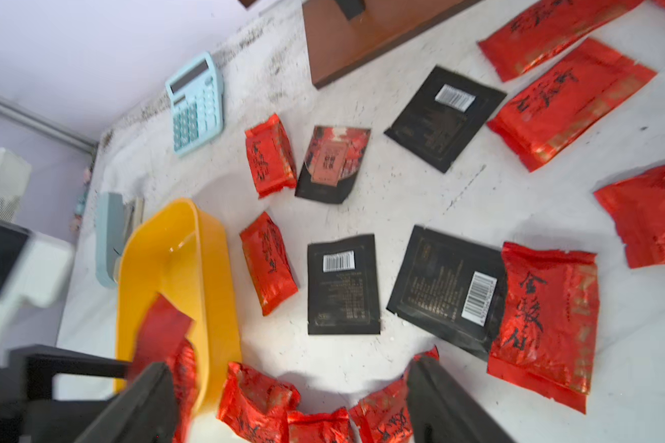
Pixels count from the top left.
In OpenGL-style texture coordinates with v = 0 at the bottom of the image, which has the greater v, the barcode label located at 484,284 or the red sachet located at 542,352?
1. the red sachet
2. the barcode label
2. the barcode label
If this photo were rotated 180 degrees, would the red sachet located at 542,352 end up left of centre?
1. no
2. yes
2. yes
